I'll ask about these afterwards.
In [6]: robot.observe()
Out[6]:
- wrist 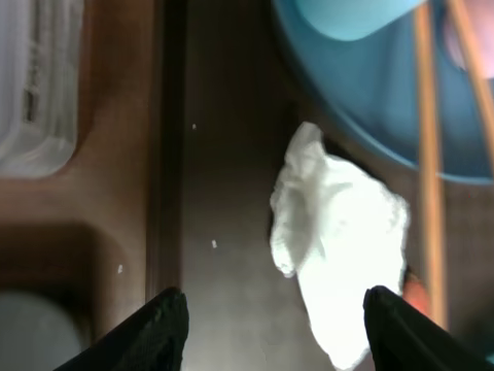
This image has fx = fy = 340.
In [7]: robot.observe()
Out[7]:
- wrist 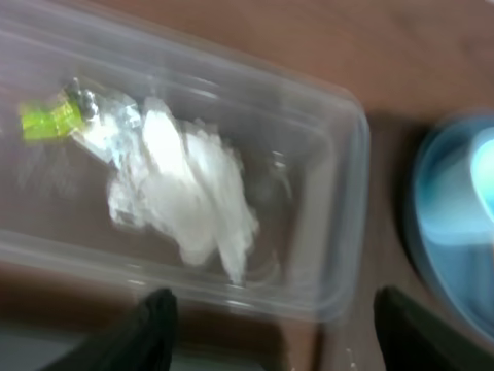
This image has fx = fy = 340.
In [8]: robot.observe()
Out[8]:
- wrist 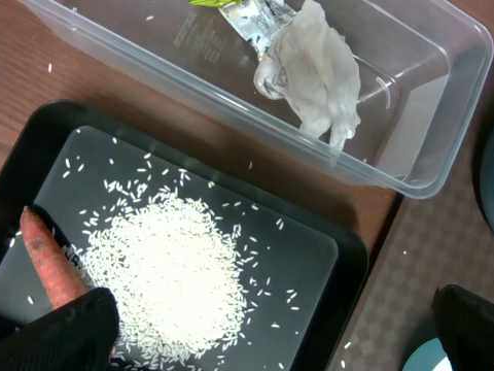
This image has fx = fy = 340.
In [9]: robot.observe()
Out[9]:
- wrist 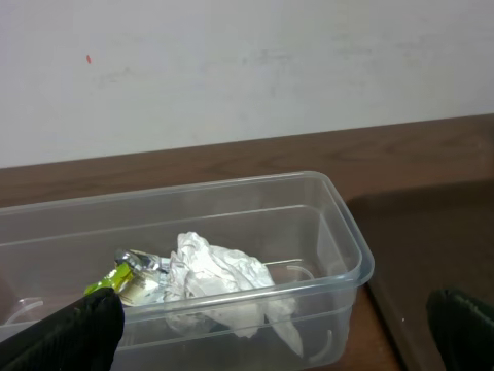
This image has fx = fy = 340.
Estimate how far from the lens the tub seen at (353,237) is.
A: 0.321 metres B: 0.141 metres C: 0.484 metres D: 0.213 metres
D
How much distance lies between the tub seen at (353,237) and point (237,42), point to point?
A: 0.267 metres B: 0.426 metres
B
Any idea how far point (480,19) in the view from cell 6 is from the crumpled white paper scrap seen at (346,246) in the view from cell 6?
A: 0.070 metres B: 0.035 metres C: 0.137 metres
C
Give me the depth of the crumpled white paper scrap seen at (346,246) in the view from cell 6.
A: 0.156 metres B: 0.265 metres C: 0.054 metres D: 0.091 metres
A
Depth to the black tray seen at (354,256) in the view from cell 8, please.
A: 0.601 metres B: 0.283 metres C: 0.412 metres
B
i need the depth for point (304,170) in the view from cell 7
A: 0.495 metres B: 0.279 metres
B
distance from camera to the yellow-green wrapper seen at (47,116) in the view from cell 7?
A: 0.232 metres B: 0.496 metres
A
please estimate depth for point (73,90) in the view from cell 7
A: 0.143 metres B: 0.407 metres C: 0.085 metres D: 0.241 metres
D
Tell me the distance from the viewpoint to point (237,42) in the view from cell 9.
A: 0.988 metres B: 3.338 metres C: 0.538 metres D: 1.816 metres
C
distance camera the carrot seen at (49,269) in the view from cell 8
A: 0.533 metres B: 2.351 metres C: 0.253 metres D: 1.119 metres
C
